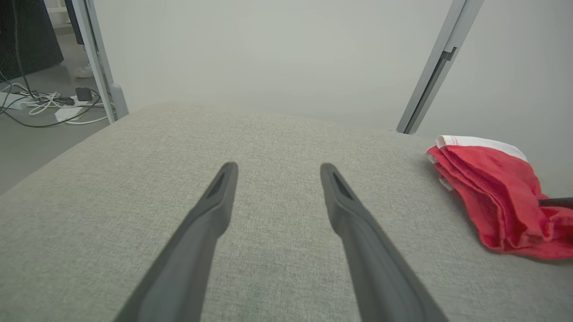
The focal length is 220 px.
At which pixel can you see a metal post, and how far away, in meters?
[438,67], 0.603 meters

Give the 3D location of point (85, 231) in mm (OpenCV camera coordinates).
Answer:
(-172, 67, 180)

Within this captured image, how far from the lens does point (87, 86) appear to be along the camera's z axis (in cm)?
124.8

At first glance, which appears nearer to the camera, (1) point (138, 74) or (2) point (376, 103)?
(2) point (376, 103)

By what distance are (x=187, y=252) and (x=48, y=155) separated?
118.5 cm

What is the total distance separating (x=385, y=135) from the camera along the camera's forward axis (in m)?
0.401

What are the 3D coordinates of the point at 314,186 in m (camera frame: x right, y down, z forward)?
(0.033, 0.036, 0.249)

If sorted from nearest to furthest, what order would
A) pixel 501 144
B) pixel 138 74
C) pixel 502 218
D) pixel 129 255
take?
pixel 129 255 → pixel 502 218 → pixel 501 144 → pixel 138 74

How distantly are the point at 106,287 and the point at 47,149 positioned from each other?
3.705ft

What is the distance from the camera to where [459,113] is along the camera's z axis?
648 mm

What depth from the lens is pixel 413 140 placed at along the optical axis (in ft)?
1.225

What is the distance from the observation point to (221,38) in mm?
633

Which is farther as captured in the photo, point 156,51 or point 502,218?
point 156,51

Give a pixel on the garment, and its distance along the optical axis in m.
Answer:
[496, 201], 0.198 m

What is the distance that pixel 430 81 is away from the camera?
2.068 ft

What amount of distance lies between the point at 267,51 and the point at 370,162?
1.604 ft

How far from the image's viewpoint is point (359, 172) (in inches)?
10.92

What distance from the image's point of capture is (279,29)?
23.63 inches

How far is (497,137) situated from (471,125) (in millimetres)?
96
